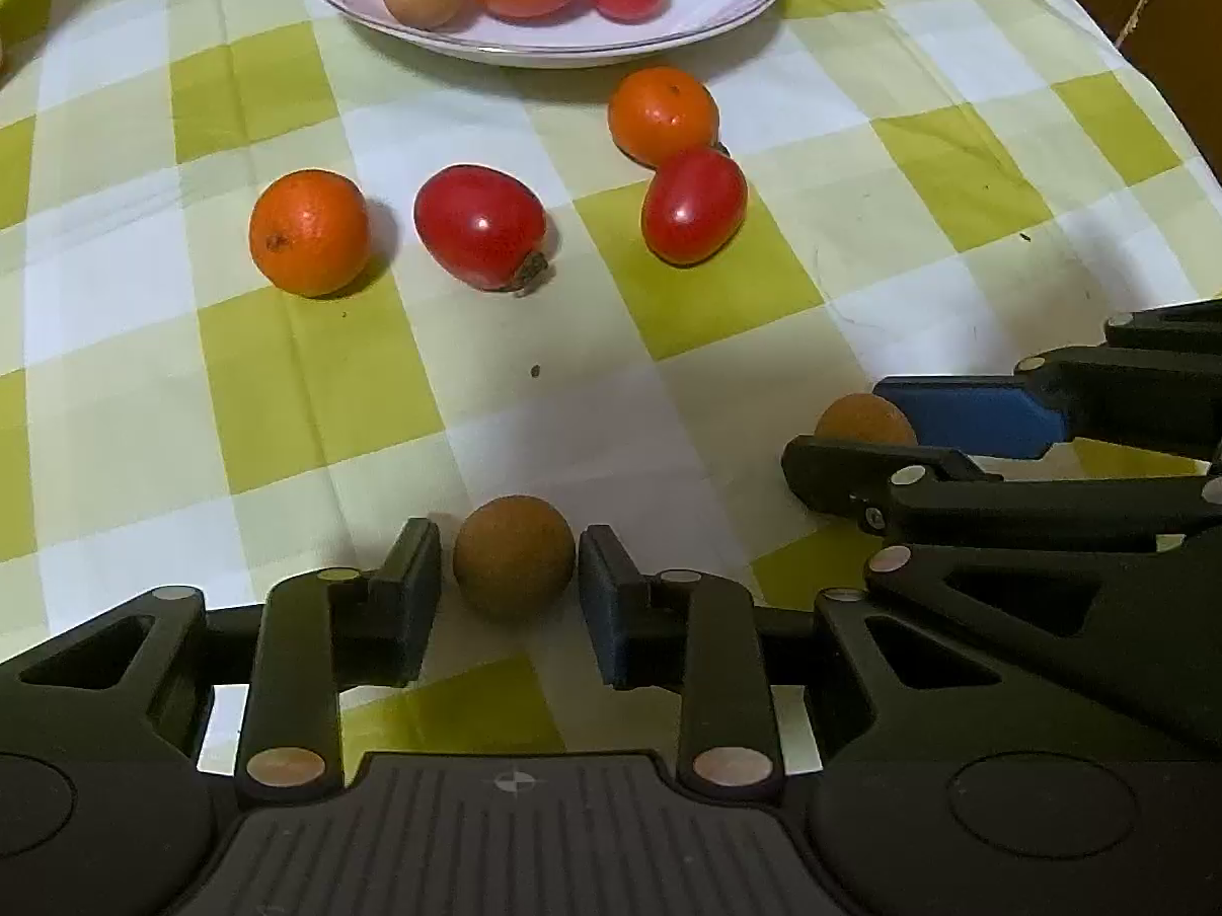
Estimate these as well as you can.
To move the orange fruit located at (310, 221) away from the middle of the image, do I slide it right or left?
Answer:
left
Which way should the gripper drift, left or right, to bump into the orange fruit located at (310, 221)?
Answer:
left
